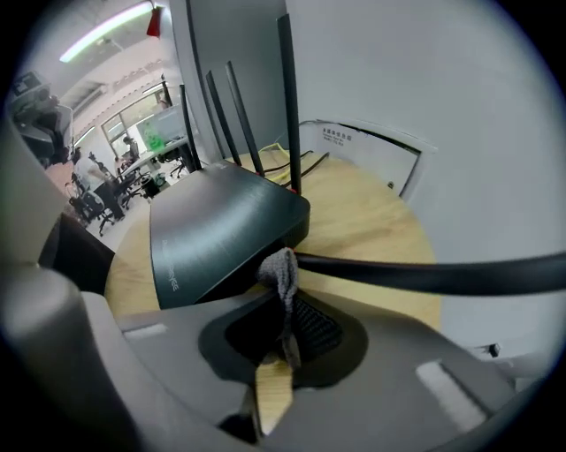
(1) From the camera's point of view, which is nearer: the small grey cloth or the point at <360, 127>?
Solution: the small grey cloth
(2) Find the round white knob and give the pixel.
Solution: round white knob not visible
(3) Depth to the point at <315, 259>, please. Use inches.
Solution: 3.8in
